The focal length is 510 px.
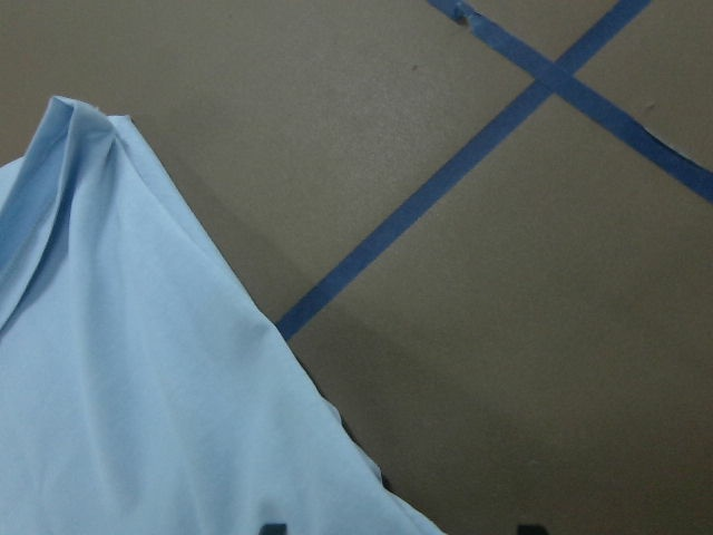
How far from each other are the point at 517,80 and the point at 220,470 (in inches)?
7.98

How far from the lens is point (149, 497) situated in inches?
8.39

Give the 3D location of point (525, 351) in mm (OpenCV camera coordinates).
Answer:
(61, 32, 189)

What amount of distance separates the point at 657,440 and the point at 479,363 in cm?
6.2

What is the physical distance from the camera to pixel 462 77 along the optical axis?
0.754 feet

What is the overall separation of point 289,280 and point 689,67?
0.182 metres

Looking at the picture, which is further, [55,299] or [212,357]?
[55,299]

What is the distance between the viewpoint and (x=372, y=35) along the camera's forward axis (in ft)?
0.826

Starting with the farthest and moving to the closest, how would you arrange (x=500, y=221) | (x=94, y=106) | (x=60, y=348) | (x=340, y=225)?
(x=94, y=106) → (x=60, y=348) → (x=340, y=225) → (x=500, y=221)

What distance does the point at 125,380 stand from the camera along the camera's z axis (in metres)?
0.233

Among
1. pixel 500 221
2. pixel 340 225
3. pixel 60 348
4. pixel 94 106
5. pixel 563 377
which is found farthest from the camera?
pixel 94 106

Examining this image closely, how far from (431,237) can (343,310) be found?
0.047 m

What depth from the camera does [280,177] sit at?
0.802 feet

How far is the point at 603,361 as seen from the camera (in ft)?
0.592

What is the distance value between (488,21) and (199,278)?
0.571ft

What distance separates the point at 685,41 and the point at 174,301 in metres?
0.239

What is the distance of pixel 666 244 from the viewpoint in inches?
7.27

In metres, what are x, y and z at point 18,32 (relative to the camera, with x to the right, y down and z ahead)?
(-0.228, -0.156, 0.344)

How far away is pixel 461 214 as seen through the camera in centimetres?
21.2

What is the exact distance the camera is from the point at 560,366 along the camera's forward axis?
0.184 meters

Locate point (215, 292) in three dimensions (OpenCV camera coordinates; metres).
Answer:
(-0.062, 0.012, 0.224)

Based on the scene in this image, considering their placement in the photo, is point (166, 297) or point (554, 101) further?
point (166, 297)

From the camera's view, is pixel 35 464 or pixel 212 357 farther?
pixel 35 464
